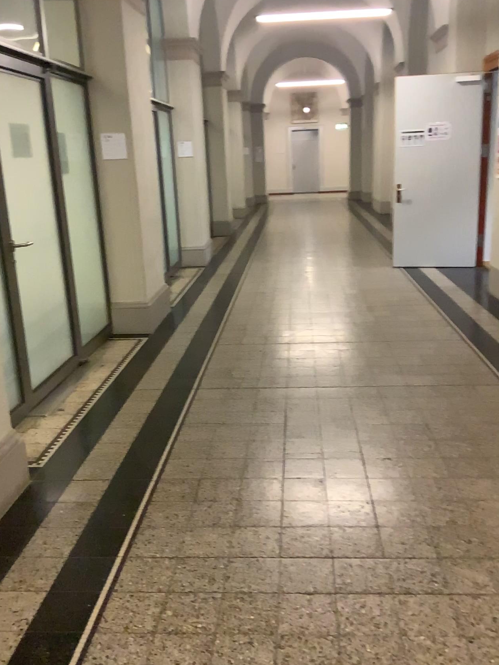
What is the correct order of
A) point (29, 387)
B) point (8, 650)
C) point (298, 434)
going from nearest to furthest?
point (8, 650)
point (298, 434)
point (29, 387)

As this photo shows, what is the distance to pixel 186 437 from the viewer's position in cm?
352

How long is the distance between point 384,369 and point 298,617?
2.49 m

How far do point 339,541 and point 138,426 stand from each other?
156cm

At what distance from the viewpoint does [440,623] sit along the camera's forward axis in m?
2.08

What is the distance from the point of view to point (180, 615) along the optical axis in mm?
2174

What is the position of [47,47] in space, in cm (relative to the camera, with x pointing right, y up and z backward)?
(-140, 197, -428)

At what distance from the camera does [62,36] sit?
4519 millimetres

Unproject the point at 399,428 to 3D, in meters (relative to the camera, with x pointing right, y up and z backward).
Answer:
(0.83, -0.54, -3.49)

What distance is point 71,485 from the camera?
3046mm

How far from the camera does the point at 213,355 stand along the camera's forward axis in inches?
192

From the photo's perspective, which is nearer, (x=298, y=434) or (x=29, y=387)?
(x=298, y=434)

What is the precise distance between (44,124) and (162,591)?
3197 mm

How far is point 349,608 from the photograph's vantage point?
2166 mm

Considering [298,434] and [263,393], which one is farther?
[263,393]

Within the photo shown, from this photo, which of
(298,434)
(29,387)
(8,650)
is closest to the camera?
(8,650)

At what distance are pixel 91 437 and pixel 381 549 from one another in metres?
1.79

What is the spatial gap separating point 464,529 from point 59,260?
324 centimetres

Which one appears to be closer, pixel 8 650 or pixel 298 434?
pixel 8 650

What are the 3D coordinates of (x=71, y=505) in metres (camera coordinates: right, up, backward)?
(-0.80, -0.78, -2.87)

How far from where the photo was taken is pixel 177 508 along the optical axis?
2825 millimetres

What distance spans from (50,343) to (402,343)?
2640 mm

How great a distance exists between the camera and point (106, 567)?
7.97 feet
